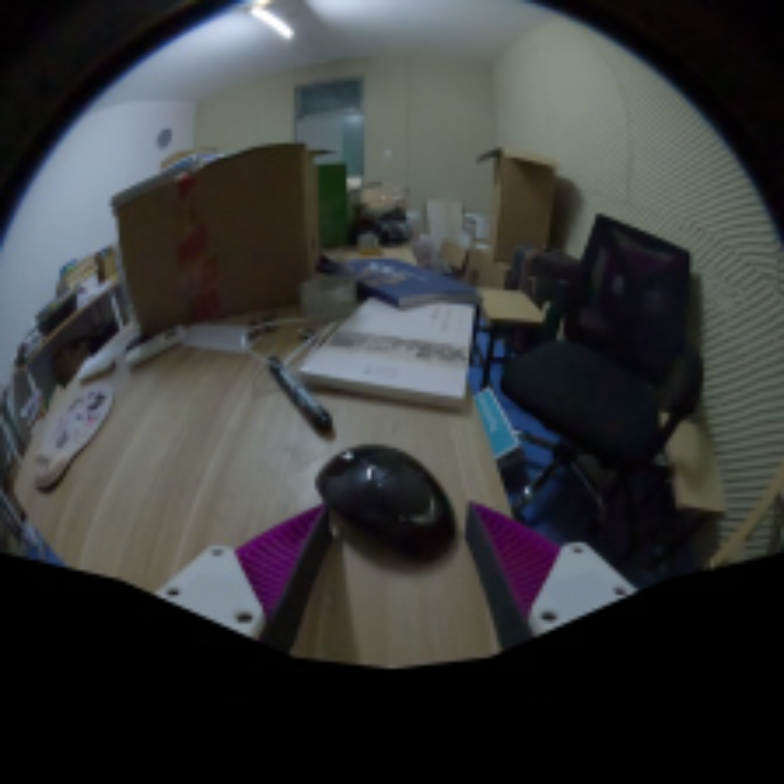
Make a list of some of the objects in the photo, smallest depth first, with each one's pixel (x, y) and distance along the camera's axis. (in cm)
1. black computer mouse: [376, 488], 18.9 cm
2. black pen: [278, 369], 33.5 cm
3. white book: [421, 351], 35.9 cm
4. cardboard box: [225, 236], 42.9 cm
5. white power strip: [173, 337], 43.1 cm
6. clear plastic container: [323, 295], 45.4 cm
7. blue book: [393, 281], 54.1 cm
8. black office chair: [614, 372], 86.8 cm
9. blue box: [505, 449], 100.3 cm
10. cardboard box: [523, 187], 148.6 cm
11. cardboard box: [484, 271], 209.4 cm
12. cardboard box: [453, 253], 261.1 cm

